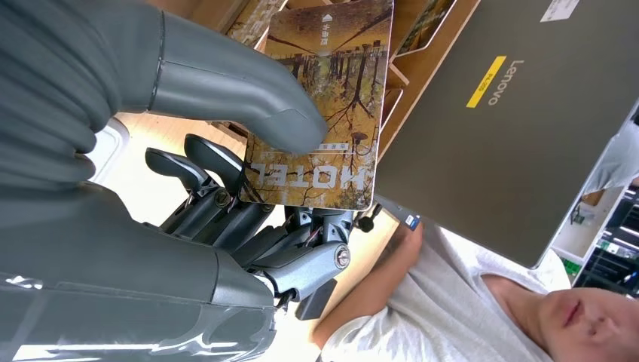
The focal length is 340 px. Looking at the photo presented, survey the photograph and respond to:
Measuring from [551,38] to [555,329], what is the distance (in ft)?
1.249

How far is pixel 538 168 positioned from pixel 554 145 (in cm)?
2.5

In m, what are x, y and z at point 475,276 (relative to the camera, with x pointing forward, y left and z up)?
(0.576, -0.266, -0.167)

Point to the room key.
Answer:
[325, 105]

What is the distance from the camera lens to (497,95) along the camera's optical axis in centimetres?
35.2

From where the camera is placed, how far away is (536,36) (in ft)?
1.148

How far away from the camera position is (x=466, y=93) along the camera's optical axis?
1.249ft

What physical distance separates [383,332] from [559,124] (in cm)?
39.7

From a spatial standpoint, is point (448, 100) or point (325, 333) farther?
point (325, 333)

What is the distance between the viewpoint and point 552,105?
1.013ft

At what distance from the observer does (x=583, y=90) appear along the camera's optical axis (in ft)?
0.969

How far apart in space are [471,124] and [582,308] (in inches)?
12.17

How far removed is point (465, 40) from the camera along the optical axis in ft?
1.361

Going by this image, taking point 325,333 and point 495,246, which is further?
point 325,333

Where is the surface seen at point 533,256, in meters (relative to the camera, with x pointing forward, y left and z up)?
(0.266, -0.170, -0.061)

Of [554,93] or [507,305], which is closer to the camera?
[554,93]

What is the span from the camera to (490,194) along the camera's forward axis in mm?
314

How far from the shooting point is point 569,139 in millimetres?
286
